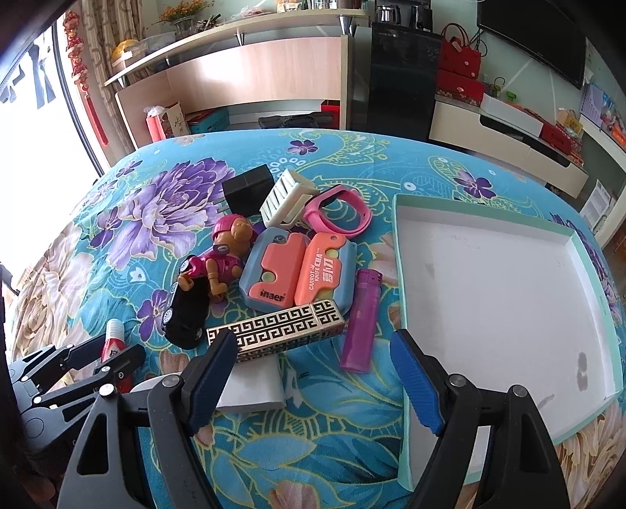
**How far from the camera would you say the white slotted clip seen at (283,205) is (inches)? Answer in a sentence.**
Relative to the camera, the white slotted clip seen at (283,205) sits at a depth of 7.7 in.

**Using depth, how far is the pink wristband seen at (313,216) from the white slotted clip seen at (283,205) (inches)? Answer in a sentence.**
The Euclidean distance from the pink wristband seen at (313,216) to the white slotted clip seen at (283,205) measures 1.1 in.

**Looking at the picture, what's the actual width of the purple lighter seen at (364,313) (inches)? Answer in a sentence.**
A grasp on the purple lighter seen at (364,313) requires a jaw opening of about 0.7 in.

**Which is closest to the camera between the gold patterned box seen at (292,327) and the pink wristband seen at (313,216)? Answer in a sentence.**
The gold patterned box seen at (292,327) and the pink wristband seen at (313,216) differ in depth, and the closer of them is the gold patterned box.

